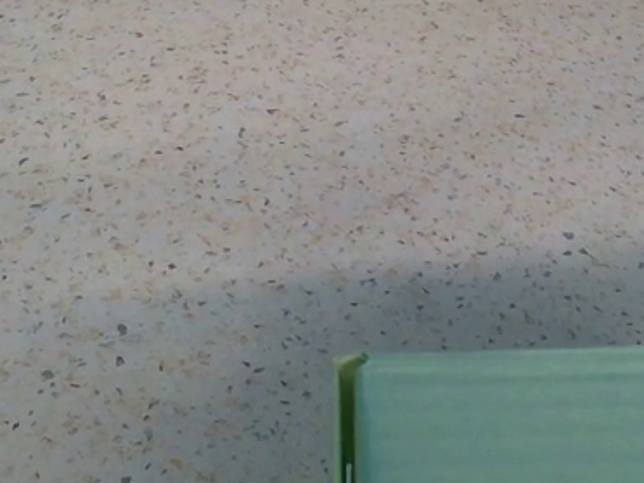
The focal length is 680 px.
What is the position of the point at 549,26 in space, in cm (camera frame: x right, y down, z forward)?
(11.7, -11.0, 35.2)

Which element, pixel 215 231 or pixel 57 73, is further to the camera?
pixel 57 73

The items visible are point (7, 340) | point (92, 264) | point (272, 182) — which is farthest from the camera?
point (272, 182)

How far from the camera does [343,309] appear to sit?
23.5 cm

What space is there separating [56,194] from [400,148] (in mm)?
138

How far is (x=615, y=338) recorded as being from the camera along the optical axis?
23.3 cm

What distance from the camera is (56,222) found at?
25.2 centimetres

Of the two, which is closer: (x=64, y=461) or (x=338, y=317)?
(x=64, y=461)

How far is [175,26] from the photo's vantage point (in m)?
0.333

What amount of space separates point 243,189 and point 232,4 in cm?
12.6

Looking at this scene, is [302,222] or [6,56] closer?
[302,222]

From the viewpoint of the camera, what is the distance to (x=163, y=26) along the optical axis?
332 mm

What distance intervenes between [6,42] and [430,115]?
19.5 cm

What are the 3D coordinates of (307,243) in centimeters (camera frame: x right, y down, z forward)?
(-0.5, 0.1, 25.3)

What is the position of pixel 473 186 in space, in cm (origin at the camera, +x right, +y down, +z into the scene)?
(6.2, -2.2, 27.6)

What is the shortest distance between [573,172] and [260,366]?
0.159 m

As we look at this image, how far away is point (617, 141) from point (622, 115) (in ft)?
0.063

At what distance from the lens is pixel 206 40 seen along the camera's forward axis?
32.7 cm

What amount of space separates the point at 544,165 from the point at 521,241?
0.046 metres

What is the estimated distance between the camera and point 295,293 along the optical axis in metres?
0.238

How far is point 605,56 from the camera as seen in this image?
1.112 feet

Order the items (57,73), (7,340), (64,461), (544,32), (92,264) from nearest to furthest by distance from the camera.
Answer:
1. (64,461)
2. (7,340)
3. (92,264)
4. (57,73)
5. (544,32)

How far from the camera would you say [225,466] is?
197mm
